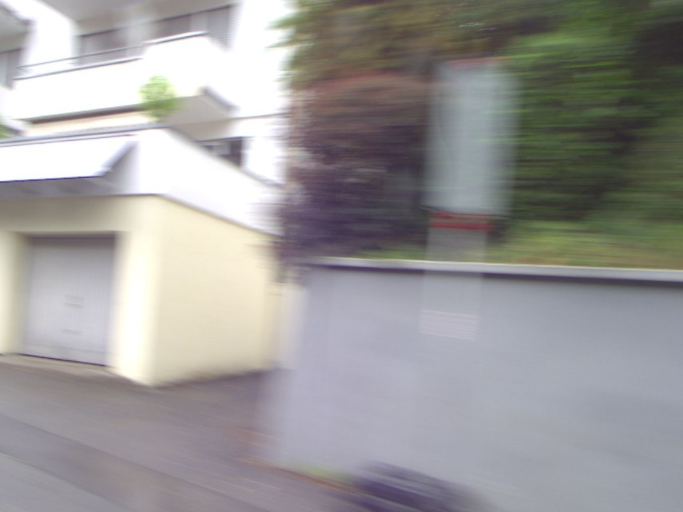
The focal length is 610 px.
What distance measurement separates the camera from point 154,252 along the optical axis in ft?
28.0

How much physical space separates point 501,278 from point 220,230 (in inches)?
258

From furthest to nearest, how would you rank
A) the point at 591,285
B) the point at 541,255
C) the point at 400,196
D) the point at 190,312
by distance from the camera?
the point at 190,312, the point at 400,196, the point at 541,255, the point at 591,285

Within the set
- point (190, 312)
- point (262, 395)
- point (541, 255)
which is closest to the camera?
point (541, 255)

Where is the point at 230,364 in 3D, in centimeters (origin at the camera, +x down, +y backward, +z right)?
(185, -1049, -197)

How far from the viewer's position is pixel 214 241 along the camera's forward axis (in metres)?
10.0

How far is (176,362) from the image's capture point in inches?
354

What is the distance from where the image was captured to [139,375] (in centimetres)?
835

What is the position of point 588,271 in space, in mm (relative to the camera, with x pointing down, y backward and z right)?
(108, -4157, 1564)

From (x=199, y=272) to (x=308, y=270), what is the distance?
4.76m

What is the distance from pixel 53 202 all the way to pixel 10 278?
1.54 m

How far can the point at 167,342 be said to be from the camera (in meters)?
8.80

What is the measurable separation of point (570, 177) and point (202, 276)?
616 cm

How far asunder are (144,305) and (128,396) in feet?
4.67

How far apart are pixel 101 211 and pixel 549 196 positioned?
651 cm

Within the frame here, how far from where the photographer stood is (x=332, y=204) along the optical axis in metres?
5.48

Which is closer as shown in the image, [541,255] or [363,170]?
[541,255]

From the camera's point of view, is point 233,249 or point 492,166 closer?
point 492,166

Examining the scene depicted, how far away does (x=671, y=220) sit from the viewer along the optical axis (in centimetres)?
476

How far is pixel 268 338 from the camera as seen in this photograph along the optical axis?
1189 centimetres

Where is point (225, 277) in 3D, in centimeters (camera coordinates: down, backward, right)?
(35, -1037, -201)

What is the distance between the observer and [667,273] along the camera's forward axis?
4.32m
